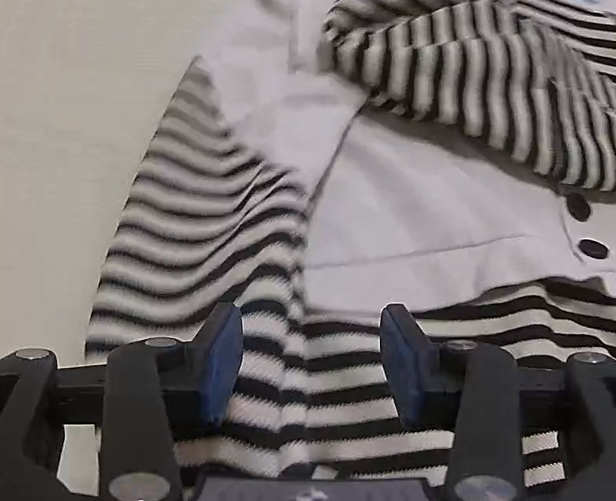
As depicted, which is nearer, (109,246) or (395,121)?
(109,246)

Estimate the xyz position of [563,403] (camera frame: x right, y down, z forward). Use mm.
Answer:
(42, 27, 90)

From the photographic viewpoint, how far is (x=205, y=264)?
261 mm

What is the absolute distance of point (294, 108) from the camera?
350 mm

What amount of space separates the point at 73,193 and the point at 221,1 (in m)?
0.196

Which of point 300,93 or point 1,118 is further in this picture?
point 300,93

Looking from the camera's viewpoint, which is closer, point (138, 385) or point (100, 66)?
point (138, 385)

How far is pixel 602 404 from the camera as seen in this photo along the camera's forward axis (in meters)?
0.079

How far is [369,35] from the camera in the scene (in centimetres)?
35.8

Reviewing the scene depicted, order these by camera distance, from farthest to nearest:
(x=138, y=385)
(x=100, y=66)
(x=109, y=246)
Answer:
(x=100, y=66) > (x=109, y=246) > (x=138, y=385)

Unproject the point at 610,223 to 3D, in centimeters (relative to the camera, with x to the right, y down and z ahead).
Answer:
(20.5, -1.4, 36.3)

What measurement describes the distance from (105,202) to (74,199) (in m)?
0.017

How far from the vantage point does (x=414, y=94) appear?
0.347 m

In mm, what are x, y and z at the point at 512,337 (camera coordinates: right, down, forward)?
(102, 45, 284)

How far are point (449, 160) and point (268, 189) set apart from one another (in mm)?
126

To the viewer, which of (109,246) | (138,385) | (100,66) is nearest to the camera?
(138,385)

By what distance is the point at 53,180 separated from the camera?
289 millimetres

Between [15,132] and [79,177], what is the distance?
2.05 inches

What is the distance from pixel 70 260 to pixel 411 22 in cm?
26.2

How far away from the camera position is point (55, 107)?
313mm

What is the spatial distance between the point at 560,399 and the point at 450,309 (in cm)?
20.3

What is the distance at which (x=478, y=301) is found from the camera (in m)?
0.296

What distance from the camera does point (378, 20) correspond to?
0.366m
